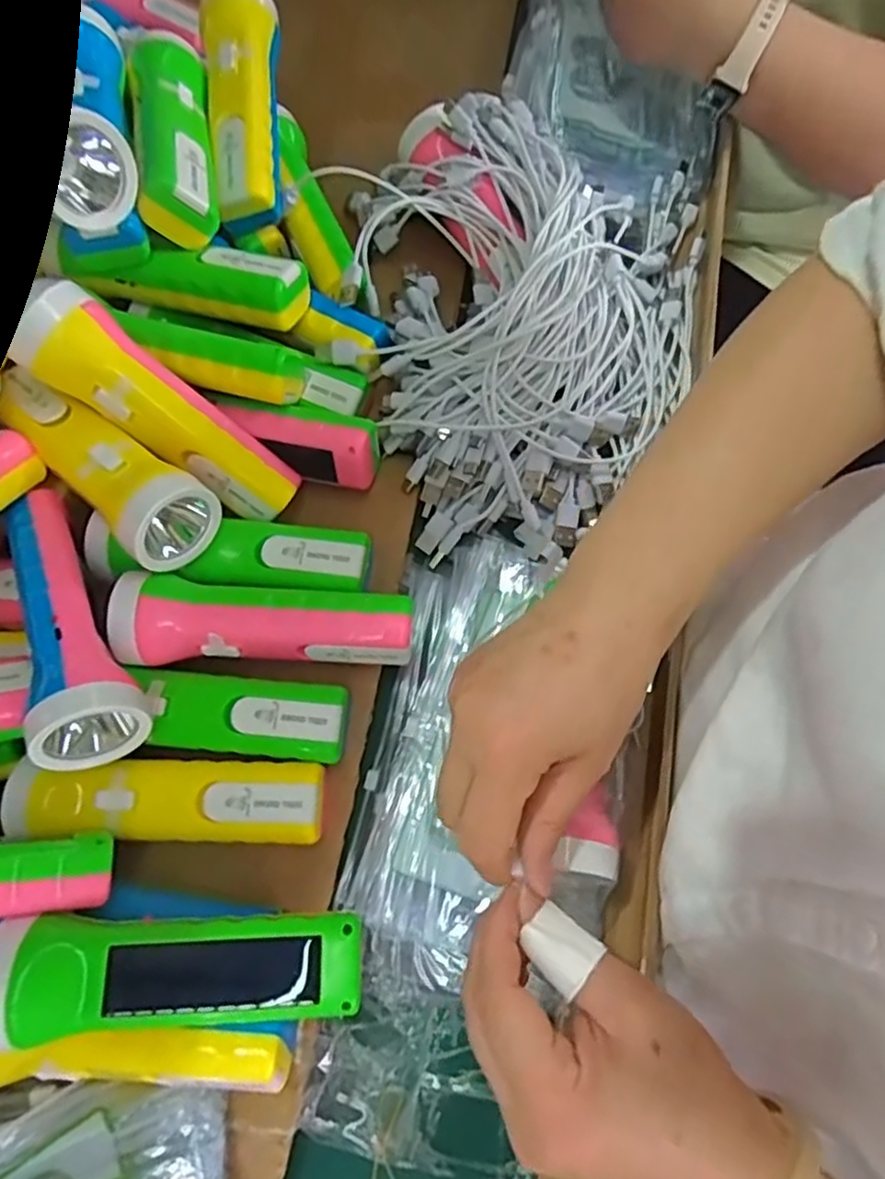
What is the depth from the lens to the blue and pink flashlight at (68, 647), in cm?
35.6
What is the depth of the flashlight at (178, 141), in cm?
40.9
